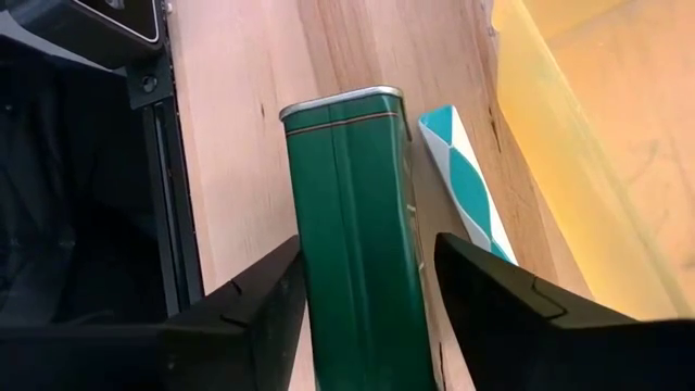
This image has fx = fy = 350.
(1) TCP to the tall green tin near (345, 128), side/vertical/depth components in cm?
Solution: 1.1 to the left; 4.1 up; 1.3 back
